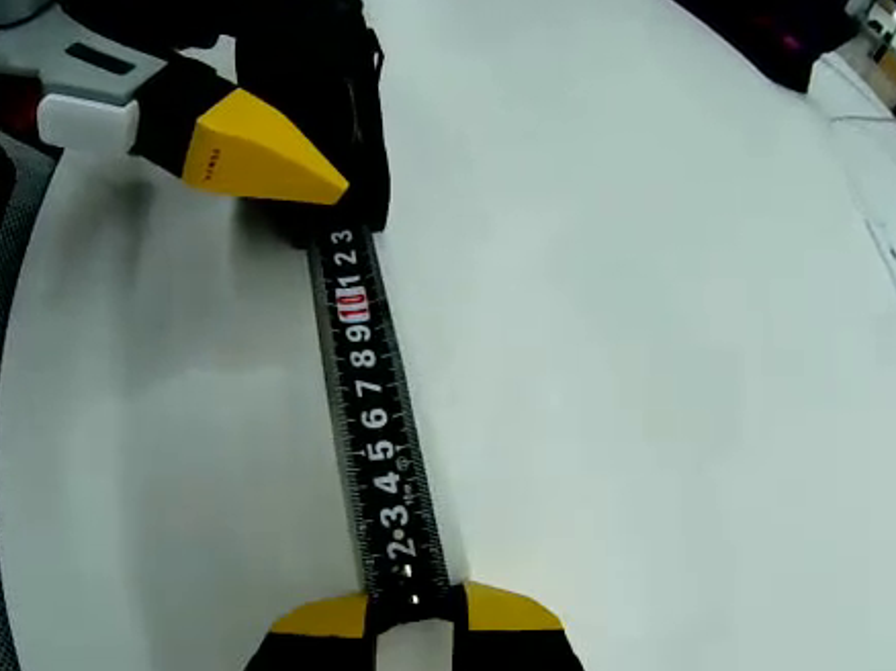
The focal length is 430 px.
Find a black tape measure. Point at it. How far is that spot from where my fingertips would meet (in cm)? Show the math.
Where the fingertips would meet: pixel (427, 573), depth ≈ 12.5 cm
Black tape measure: pixel (385, 485), depth ≈ 11.8 cm
Forward = object depth − fingertip depth = 11.8 − 12.5 = -0.7 cm
Right of the fingertips ≈ -1.2 cm
Down from the fingertips ≈ -3.1 cm
Total distance = √(forward² + right² + down²) = √((-0.7)² + (-1.2)² + (-3.1)²) = 3.4 cm
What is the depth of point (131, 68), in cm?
8.3
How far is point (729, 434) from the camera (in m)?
0.14
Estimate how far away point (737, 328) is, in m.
0.15
